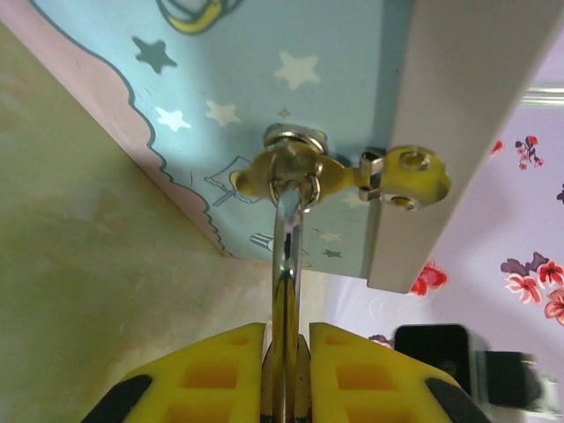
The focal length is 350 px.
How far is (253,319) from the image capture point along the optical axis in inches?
7.68

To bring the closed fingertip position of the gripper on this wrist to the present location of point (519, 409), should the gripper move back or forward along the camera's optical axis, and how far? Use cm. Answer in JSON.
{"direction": "forward", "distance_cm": 5.7}

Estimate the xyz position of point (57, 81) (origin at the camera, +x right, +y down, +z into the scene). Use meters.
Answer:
(-0.041, -0.024, 0.063)

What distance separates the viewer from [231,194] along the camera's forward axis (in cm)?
8.7

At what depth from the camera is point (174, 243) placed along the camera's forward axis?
0.355 ft

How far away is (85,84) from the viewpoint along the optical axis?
6.3 cm

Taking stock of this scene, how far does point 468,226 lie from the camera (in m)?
0.62

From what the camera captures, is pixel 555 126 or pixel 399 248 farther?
pixel 555 126

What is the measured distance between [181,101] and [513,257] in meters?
0.68

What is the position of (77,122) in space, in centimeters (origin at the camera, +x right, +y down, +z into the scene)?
(-4.1, -1.8, 6.8)

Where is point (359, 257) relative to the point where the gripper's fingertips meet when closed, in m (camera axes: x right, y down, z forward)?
(0.022, -0.016, 0.008)

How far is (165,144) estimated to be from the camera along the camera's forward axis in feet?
0.24

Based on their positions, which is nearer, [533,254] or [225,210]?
[225,210]

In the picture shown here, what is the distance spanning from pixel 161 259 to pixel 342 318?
562mm

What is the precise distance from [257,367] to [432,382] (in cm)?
3.3

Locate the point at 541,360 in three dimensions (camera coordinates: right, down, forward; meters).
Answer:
(0.407, 0.235, 0.538)

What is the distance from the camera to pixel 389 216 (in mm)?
75

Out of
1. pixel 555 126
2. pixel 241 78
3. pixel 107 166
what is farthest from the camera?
pixel 555 126

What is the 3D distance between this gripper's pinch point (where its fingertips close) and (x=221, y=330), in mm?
68

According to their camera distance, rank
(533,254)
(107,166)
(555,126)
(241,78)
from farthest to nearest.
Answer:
(555,126)
(533,254)
(107,166)
(241,78)

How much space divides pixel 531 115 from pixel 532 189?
0.494ft

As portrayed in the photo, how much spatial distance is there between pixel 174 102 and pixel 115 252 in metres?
0.04

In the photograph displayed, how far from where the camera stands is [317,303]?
480 millimetres

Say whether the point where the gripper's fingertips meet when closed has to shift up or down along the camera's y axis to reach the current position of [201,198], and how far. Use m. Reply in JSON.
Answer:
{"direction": "up", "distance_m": 0.033}

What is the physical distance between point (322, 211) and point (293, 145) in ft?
0.08

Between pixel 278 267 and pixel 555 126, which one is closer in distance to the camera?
pixel 278 267

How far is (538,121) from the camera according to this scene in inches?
25.68
